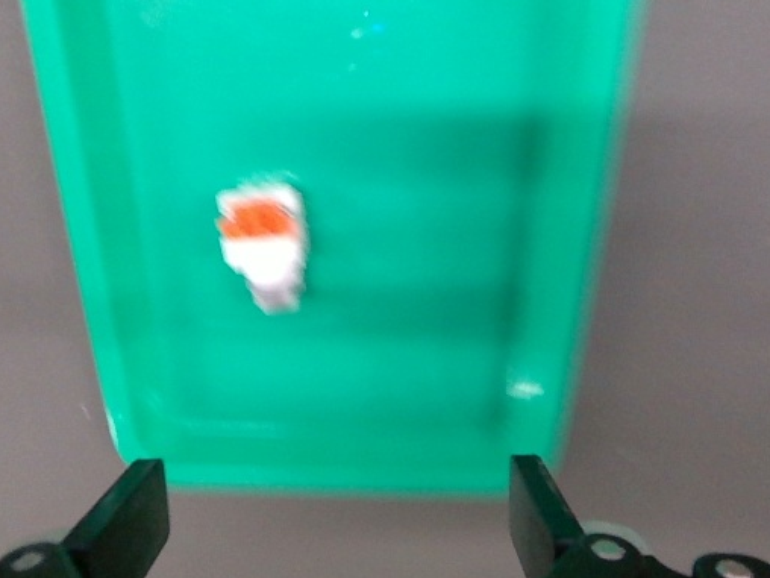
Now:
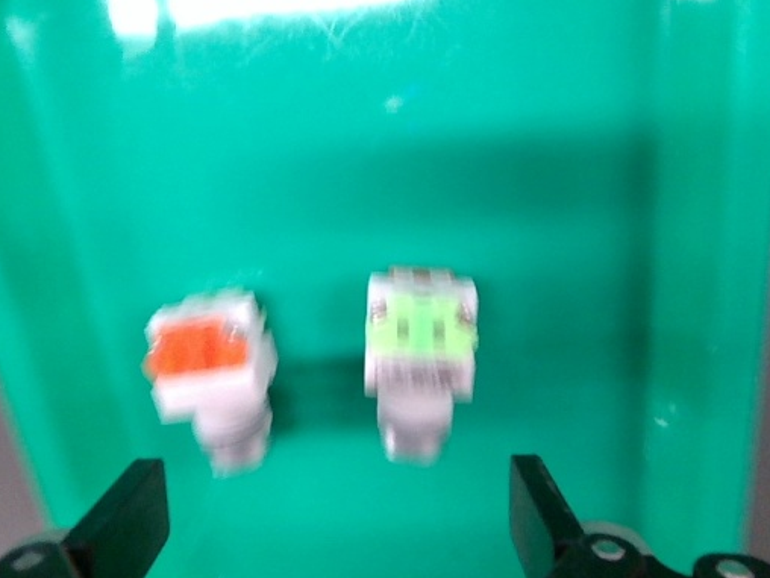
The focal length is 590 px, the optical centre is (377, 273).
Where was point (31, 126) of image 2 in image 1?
[102, 33]
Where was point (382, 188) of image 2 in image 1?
[358, 113]
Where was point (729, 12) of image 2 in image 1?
[594, 25]
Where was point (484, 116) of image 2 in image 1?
[434, 70]
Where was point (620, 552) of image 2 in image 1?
on the gripper
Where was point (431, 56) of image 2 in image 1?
[403, 23]
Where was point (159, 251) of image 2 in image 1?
[188, 139]
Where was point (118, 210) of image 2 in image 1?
[161, 105]
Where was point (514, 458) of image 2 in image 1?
on the gripper
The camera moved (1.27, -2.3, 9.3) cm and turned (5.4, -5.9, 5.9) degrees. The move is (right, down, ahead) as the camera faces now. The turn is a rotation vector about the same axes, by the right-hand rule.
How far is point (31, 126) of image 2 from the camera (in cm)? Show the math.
Match in image 1: (102, 33)
Lens distortion: small
Without the rotation = (102, 33) rotated by (-5.4, 5.9, -5.9) degrees = (161, 128)
Disparity in x = 161 - 31 = 130 px
Pixels from centre = 161 - 377 = -216 px
Depth = (focal length × move right - pixels from centre × move ahead) / disparity = (590 × 1.27 - (-216) × 9.3) / 130 = (749.3 - (-2008.8)) / 130 = 2758.1 / 130 = 21.2 cm
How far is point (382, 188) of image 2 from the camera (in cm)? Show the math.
Match in image 1: (358, 113)
Lens distortion: small
Without the rotation = (358, 113) rotated by (-5.4, 5.9, -5.9) degrees = (405, 171)
Disparity in x = 405 - 382 = 23 px
Pixels from centre = 405 - 377 = 28 px
Depth = (focal length × move right - pixels from centre × move ahead) / disparity = (590 × 1.27 - 28 × 9.3) / 23 = (749.3 - 260.4) / 23 = 488.9 / 23 = 21.3 cm
